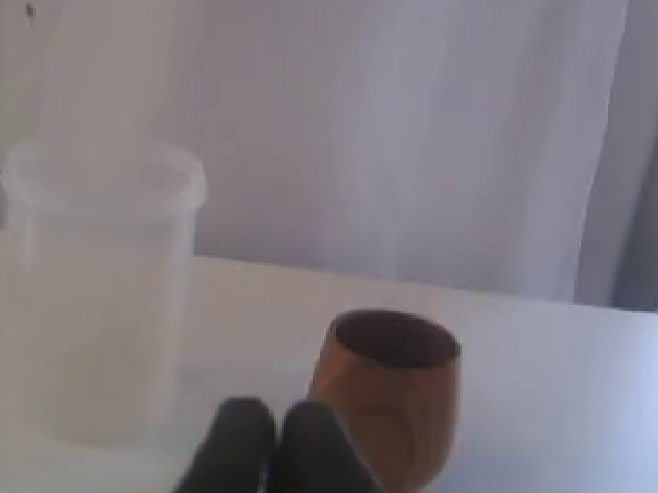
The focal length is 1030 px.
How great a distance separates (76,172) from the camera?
0.516 meters

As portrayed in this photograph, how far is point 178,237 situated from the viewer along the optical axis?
506mm

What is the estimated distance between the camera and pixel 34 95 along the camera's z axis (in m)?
0.771

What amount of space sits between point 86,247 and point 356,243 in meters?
0.354

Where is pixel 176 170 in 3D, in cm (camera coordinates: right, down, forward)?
(-8.0, -4.0, 53.5)

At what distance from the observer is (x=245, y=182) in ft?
2.616

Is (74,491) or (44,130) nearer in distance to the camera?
(74,491)

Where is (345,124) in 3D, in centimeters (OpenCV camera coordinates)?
(1.2, -9.2, 77.6)

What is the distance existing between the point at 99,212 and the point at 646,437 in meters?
0.355

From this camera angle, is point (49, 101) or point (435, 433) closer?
point (435, 433)

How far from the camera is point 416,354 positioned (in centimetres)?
53.6

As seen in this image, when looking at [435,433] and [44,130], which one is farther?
[44,130]

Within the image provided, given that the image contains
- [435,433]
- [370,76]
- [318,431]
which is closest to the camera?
[318,431]

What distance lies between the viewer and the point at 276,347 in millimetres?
676

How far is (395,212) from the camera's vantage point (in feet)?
2.603

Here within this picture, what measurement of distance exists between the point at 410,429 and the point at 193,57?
1.250ft

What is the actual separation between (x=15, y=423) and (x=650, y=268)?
73.3 centimetres

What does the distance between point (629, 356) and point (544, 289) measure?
0.095 m

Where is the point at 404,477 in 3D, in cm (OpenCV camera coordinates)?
(3.6, 11.1, 50.0)

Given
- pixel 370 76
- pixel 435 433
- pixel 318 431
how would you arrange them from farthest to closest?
pixel 370 76, pixel 435 433, pixel 318 431

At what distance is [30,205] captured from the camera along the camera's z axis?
1.588 feet

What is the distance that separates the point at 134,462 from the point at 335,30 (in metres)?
0.366

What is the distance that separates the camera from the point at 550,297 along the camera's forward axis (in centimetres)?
81.4
